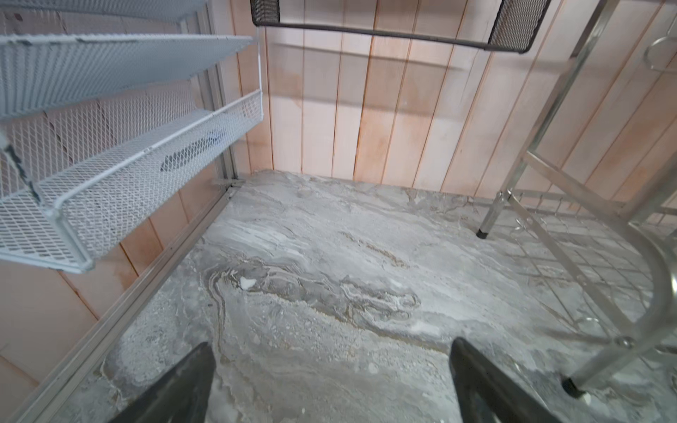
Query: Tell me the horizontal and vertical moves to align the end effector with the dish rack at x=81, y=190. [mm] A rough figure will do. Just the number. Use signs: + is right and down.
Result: -145, -39
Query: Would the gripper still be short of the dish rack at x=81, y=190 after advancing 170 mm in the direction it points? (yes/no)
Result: no
